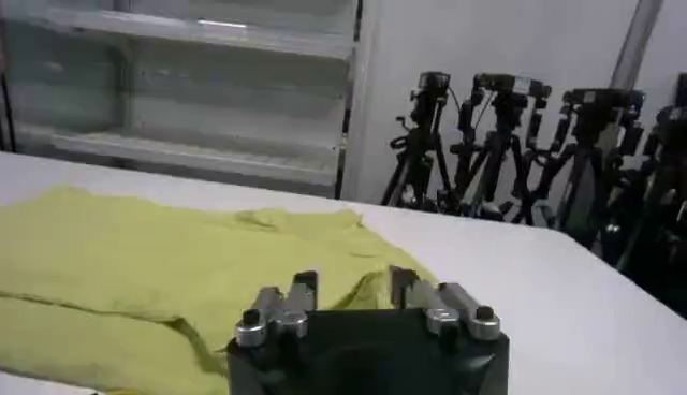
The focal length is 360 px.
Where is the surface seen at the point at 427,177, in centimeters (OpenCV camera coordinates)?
(23.9, -8.0, 106.3)

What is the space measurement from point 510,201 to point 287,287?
1250mm

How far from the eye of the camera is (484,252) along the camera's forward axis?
18.69 inches

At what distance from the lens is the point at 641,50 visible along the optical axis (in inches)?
56.10

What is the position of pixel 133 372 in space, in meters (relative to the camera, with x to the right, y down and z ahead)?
(-0.133, 0.105, 0.219)

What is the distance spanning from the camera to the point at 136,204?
48.4cm

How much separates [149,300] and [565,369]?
1.100 ft

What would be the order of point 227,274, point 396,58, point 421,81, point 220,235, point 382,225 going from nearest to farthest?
point 227,274
point 220,235
point 382,225
point 421,81
point 396,58

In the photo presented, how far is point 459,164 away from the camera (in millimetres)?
1155

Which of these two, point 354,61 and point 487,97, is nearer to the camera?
point 354,61

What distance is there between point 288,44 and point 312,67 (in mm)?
365

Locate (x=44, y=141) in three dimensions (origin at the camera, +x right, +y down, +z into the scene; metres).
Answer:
(-0.944, -0.197, 1.095)

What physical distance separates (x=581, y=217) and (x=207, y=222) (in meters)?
1.19

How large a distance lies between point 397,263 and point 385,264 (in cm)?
1.4

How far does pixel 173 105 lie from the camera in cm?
142.1

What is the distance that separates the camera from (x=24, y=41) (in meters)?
1.00

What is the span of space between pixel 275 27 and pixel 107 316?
4.368ft

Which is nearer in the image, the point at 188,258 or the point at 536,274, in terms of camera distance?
the point at 188,258

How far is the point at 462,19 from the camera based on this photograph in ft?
4.71

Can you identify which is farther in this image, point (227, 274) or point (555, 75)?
point (555, 75)

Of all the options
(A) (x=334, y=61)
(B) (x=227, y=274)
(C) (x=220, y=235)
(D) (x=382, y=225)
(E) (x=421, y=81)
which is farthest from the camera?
(A) (x=334, y=61)

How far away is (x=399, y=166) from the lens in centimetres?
128.4

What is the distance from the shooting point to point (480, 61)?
1480 mm
